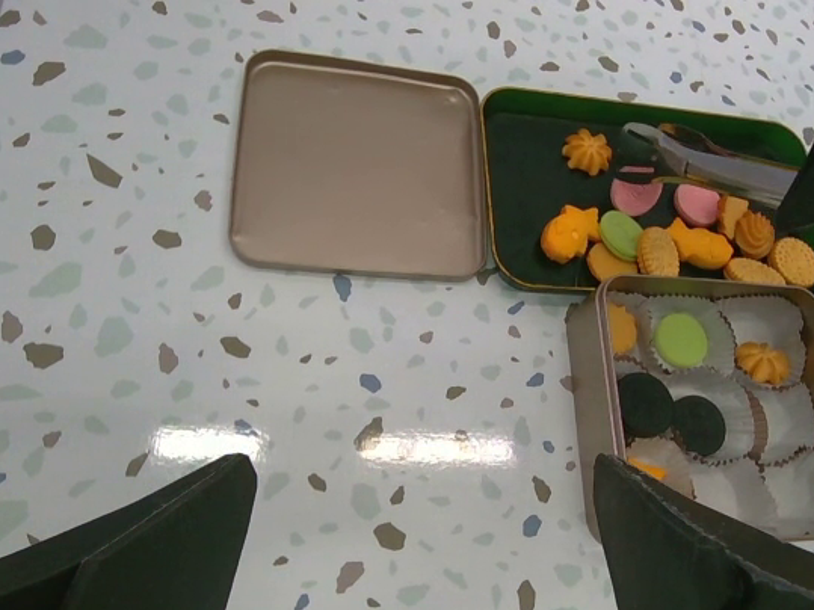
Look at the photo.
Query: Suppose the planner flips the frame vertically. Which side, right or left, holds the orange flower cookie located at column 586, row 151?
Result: right
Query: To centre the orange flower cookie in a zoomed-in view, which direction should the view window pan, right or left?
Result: right
